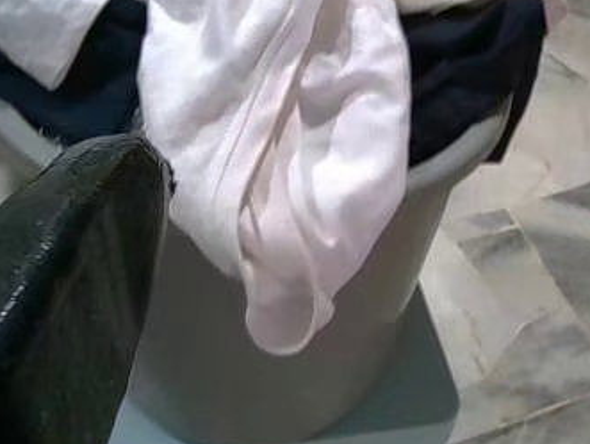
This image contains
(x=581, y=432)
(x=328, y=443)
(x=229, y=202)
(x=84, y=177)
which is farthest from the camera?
(x=581, y=432)

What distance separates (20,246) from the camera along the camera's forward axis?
6.9 centimetres

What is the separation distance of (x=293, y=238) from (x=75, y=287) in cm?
26.2

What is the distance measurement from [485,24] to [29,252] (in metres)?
0.41

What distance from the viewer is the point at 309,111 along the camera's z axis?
0.37 meters

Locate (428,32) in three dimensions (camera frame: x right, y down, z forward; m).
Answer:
(0.085, -0.120, 0.453)

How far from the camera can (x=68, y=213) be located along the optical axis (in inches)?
2.90

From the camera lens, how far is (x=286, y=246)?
0.33 meters

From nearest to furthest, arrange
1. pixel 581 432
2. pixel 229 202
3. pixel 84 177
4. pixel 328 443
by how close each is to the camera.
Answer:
1. pixel 84 177
2. pixel 229 202
3. pixel 328 443
4. pixel 581 432

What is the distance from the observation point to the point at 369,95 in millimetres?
381

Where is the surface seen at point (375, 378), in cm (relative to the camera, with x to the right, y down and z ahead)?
(6.9, 13.3, 62.9)

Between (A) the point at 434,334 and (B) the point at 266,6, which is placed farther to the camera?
(A) the point at 434,334

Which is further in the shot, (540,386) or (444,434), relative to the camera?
(540,386)

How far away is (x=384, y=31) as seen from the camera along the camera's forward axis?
39.9 cm

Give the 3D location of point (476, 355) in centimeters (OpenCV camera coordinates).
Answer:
(26.1, 19.2, 104.3)

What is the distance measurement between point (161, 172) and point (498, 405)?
3.187 ft

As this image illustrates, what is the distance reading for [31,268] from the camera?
0.218 feet

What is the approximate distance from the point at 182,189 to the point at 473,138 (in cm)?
16.5

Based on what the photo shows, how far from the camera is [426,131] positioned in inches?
15.91

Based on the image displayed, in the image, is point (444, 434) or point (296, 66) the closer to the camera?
point (296, 66)

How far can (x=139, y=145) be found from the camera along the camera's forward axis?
0.10 metres

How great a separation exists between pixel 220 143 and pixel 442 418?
407 millimetres

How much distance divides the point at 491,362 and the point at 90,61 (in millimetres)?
796
